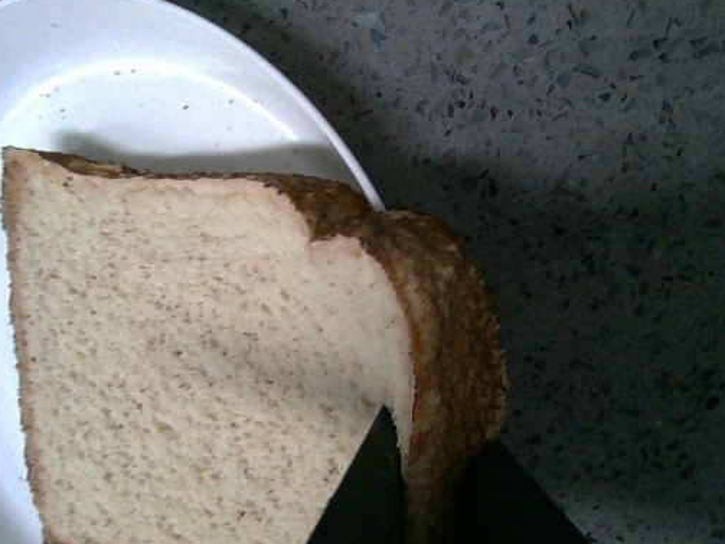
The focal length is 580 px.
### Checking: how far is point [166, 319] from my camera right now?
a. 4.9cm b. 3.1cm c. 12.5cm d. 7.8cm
c

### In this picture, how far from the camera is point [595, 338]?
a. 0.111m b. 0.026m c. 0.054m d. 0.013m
a

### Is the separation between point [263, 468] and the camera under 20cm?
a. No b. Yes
b

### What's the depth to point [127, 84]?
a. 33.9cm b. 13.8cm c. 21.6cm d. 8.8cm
b

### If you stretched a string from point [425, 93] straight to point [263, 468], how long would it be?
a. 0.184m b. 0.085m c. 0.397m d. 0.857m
b

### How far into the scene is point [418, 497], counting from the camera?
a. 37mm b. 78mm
b

